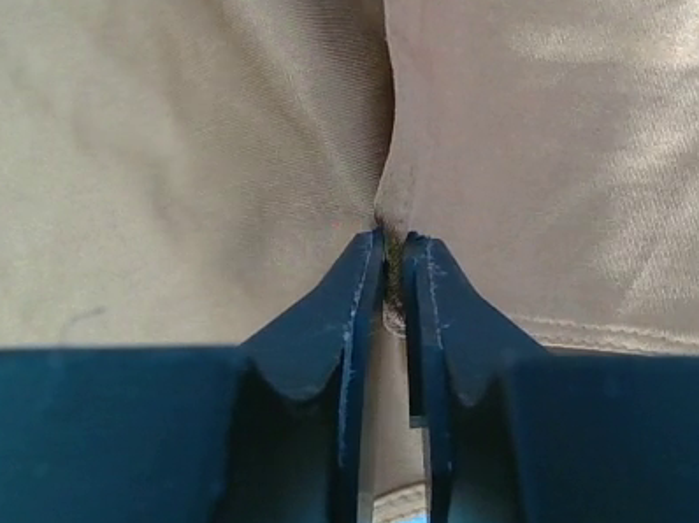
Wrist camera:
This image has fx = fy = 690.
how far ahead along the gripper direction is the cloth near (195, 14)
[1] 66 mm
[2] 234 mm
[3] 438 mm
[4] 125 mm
1
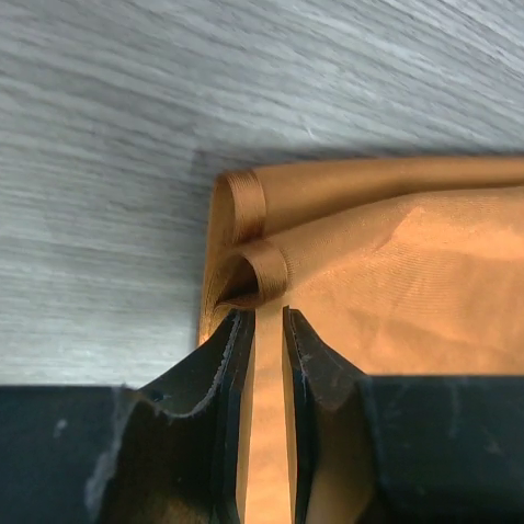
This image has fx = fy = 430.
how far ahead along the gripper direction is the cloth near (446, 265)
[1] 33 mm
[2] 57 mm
1
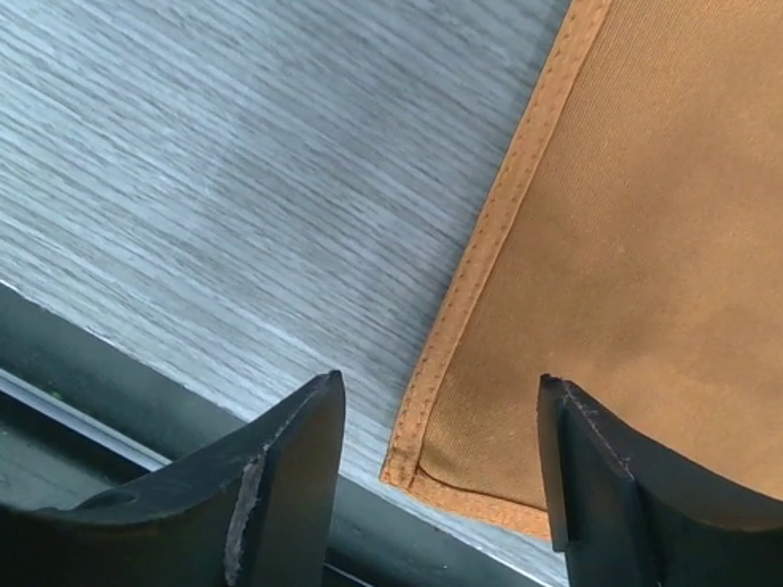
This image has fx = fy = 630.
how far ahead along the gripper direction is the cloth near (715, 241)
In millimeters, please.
29 mm
